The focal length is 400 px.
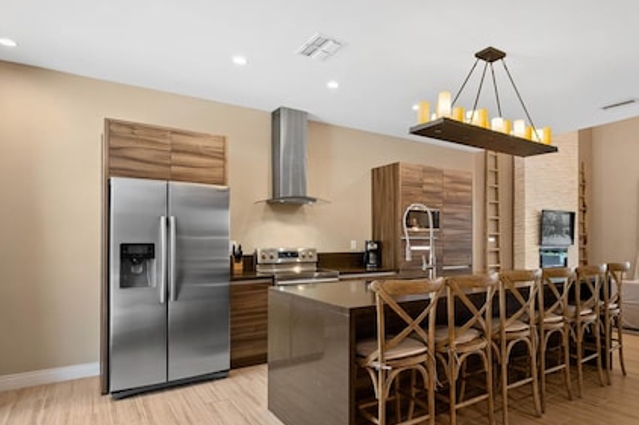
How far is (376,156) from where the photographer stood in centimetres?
580

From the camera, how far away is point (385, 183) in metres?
5.47

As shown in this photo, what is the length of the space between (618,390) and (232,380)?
338 cm

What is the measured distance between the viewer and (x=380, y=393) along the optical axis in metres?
1.96

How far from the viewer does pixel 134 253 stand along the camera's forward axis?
3615 millimetres

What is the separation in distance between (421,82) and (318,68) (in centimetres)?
101

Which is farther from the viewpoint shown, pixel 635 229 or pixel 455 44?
pixel 635 229

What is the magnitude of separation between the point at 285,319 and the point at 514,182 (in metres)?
6.38

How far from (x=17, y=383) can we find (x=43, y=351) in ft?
0.97

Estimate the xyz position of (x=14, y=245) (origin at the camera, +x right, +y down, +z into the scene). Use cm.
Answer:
(-259, 32, 388)

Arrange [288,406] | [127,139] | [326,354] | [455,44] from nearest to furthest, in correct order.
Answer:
[326,354]
[288,406]
[455,44]
[127,139]

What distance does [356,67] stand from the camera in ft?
12.2

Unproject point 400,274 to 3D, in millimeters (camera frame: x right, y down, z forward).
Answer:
(1014, 771, 4784)

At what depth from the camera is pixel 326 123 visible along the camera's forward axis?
17.8 ft

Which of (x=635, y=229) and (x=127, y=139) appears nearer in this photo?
(x=127, y=139)

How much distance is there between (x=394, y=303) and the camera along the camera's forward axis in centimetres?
201

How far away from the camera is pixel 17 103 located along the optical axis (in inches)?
158

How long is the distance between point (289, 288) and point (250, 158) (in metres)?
2.43

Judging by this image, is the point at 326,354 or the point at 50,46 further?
the point at 50,46

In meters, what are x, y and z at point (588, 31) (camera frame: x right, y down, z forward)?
(1.98, -1.33, 2.83)

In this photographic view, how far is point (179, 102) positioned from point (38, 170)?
4.68 ft

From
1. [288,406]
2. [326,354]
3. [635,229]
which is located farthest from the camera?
[635,229]

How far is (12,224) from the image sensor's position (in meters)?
3.89
